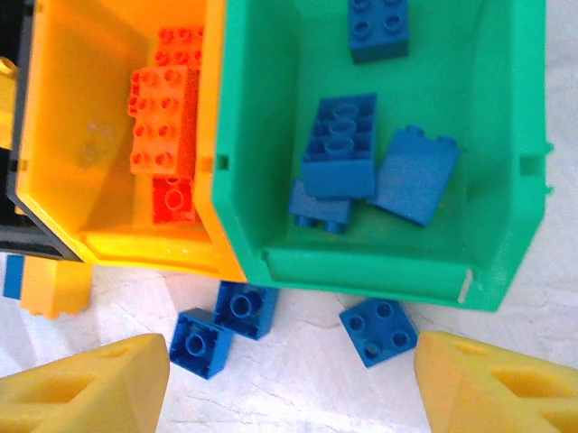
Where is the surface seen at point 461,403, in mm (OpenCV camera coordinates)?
(35, 37, 70)

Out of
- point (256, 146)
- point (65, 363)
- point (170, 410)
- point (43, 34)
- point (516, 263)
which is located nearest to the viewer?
point (65, 363)

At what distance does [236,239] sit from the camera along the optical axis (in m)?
0.164

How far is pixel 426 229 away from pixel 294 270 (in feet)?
0.253

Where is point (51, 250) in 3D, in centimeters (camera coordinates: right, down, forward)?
(-16.1, 2.3, 24.4)

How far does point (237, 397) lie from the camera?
0.746ft

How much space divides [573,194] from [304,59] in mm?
164

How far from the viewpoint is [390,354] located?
0.591ft

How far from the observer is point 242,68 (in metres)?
0.150

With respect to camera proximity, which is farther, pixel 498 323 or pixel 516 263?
pixel 498 323

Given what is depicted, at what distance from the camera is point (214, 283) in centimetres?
23.8

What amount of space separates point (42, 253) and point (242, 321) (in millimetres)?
152

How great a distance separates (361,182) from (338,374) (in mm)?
119

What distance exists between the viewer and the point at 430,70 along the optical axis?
19.8cm

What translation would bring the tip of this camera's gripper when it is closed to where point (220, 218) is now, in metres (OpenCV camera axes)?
(-0.030, -0.035, 0.063)

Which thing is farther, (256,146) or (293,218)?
(293,218)

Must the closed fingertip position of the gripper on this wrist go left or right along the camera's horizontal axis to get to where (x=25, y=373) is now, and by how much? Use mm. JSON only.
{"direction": "left", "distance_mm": 53}

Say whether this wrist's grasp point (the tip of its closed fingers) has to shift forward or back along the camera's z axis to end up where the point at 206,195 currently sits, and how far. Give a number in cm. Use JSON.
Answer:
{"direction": "forward", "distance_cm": 6.0}

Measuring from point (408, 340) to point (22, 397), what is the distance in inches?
6.20

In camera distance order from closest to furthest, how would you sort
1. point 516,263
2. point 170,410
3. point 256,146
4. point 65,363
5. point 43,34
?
point 65,363, point 516,263, point 256,146, point 43,34, point 170,410

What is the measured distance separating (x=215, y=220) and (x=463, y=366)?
0.116m

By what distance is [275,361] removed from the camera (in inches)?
8.68

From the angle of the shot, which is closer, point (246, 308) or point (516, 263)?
point (516, 263)

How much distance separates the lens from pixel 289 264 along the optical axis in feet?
0.572

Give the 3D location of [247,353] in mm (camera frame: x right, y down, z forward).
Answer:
(-24, 87, 227)

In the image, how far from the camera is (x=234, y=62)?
151mm

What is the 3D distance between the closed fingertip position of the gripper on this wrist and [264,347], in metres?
0.140
